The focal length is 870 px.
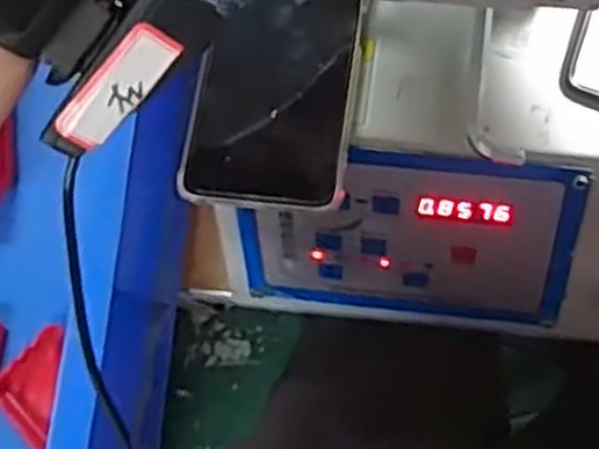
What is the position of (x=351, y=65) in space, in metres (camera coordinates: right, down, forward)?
(0.027, -0.080, 0.429)

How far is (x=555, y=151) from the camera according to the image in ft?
1.356

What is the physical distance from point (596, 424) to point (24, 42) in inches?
19.09

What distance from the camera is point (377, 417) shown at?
22.54 inches

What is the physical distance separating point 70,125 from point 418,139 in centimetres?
18.6

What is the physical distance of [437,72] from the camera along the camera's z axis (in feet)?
1.424

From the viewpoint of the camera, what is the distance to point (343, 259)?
1.655 ft

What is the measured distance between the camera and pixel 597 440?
1.956ft

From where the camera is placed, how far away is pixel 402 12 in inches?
17.38

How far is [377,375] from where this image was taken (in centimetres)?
59.7

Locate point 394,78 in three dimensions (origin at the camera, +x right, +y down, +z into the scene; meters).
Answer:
(0.049, -0.075, 0.435)

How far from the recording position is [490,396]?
620mm

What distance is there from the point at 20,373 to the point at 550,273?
13.45 inches

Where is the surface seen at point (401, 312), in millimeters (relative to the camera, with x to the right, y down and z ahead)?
(65, 53, 539)

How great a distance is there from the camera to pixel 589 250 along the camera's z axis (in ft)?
1.516
